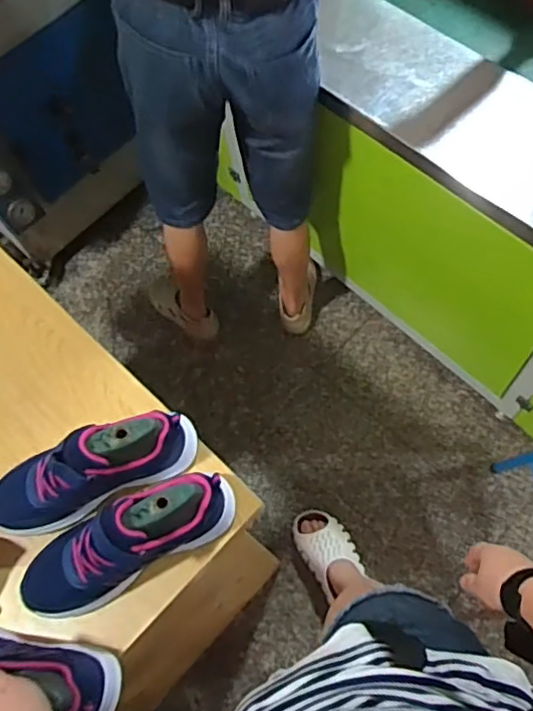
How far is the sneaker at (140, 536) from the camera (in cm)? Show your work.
Opposite edges: (22, 603), (228, 482)
True size parallel to the image plane ~ 25.9 cm
Size in the image = sqrt((228 - 22)**2 + (603 - 482)**2) = 239 px
Focal length ~ 600 px
Depth = focal length * true size / size in the image = 600 * 25.9 / 239 = 65.0 cm
